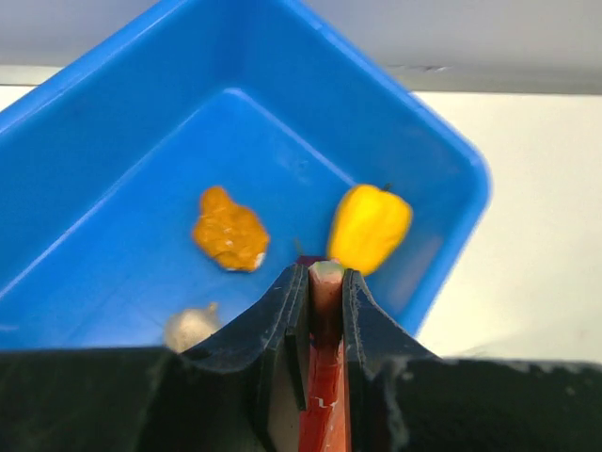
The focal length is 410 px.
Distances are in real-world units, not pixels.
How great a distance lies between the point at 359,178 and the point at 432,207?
0.314 feet

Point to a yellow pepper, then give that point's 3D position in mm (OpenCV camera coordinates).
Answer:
(370, 225), at (65, 0, 379)

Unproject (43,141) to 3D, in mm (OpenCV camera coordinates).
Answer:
(-176, -58, 297)

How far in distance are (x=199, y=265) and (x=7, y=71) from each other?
26.1 centimetres

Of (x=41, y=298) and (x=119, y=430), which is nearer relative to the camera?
(x=119, y=430)

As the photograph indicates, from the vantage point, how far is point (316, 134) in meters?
0.448

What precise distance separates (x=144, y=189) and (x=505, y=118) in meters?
0.479

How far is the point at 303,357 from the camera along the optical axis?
11.3 centimetres

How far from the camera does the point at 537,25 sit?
50.5 cm

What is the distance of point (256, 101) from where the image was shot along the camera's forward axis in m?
0.456

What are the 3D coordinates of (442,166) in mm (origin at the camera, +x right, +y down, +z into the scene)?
(133, -56, 373)

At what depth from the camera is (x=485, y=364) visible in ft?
0.103

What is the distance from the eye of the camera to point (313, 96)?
16.23 inches

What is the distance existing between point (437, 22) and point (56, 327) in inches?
19.93

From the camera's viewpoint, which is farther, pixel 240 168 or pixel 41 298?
pixel 240 168

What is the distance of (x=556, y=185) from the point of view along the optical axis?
54.3 centimetres

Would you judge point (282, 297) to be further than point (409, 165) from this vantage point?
No

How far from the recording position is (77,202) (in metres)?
0.372

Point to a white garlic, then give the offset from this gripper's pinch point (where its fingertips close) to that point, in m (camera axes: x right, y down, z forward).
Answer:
(189, 325), offset (-0.098, 0.061, 0.186)
